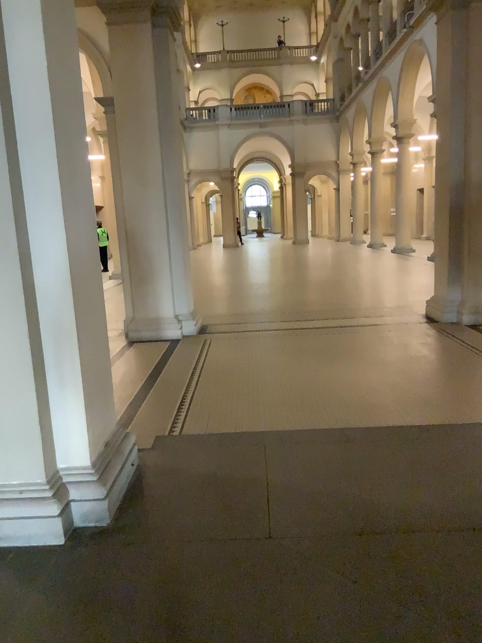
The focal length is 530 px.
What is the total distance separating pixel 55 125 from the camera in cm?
251

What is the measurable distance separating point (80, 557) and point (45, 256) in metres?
1.42

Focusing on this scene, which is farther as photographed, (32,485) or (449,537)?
(32,485)

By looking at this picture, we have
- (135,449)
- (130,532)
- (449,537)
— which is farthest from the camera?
(135,449)

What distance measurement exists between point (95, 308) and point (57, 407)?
569mm

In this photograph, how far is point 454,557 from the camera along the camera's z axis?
2.33 metres

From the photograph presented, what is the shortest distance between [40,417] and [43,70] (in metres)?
1.63

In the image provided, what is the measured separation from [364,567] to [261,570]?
44cm

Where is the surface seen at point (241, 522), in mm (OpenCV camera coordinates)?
(5, 1050, 2695)

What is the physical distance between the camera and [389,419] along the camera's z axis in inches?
156

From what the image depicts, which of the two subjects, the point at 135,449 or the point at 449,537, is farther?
the point at 135,449

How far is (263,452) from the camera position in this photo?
3.50 m

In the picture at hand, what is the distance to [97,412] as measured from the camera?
295cm

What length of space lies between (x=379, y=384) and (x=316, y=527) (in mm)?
2196

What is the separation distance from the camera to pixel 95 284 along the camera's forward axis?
9.67 feet

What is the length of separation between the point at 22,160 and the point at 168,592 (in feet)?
6.48

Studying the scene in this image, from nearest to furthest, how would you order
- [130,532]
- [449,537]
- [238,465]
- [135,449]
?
1. [449,537]
2. [130,532]
3. [238,465]
4. [135,449]

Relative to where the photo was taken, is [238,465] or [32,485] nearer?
[32,485]

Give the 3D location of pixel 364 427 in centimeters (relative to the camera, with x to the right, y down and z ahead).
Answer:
(90, 81, 385)

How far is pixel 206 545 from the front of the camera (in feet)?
8.25

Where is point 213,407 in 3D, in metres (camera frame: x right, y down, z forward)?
(-0.22, 0.76, 4.41)

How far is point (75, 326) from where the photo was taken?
2738 millimetres

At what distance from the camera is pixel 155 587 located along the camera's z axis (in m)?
2.24
